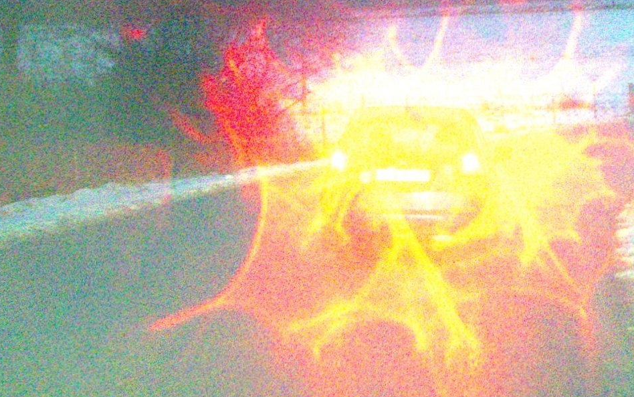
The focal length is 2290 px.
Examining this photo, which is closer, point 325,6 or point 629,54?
point 629,54

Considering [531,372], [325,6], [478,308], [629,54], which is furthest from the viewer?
[325,6]

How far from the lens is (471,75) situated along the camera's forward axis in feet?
70.9

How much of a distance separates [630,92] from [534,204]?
2.89m

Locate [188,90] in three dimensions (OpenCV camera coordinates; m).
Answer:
(-2.40, -2.00, 43.03)

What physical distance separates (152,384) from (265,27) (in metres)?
37.2

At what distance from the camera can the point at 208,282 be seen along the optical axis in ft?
64.2

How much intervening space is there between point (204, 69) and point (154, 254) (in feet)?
70.5

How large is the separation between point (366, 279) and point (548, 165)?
2.02 metres

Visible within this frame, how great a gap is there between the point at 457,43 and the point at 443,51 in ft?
0.61

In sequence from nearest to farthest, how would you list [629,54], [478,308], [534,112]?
[478,308], [534,112], [629,54]

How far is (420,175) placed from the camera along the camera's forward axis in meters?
21.6

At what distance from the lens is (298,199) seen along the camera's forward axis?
21.7 meters

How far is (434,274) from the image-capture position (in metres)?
21.5

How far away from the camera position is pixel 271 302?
58.3 feet

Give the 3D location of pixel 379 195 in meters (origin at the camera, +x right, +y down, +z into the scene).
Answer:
(0.59, -0.03, 21.68)

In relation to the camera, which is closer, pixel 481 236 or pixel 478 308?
pixel 478 308

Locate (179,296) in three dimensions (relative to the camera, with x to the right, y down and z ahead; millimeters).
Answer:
(-1078, 768, 18025)

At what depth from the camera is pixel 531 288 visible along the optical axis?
19.0 metres

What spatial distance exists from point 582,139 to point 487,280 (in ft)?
10.4

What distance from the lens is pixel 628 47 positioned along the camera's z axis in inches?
940

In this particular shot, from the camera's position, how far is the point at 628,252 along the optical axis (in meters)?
23.7

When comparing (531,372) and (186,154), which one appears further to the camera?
(186,154)
